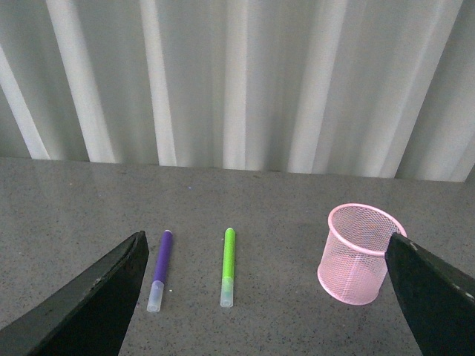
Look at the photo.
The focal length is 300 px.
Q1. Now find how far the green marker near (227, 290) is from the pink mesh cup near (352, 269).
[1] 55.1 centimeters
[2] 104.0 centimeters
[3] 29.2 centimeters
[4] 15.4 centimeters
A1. [4]

